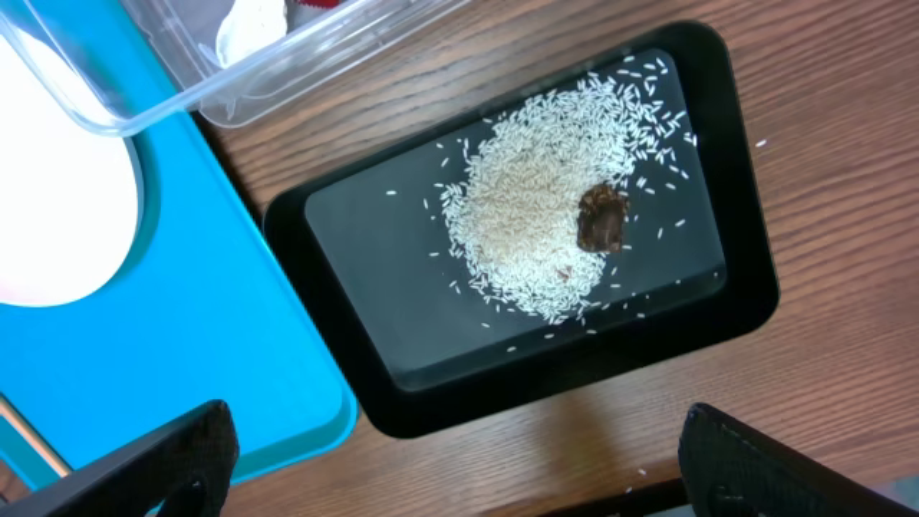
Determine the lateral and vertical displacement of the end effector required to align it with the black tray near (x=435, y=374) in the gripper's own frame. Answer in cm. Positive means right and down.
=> -2, 15
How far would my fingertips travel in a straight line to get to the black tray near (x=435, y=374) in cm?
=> 26
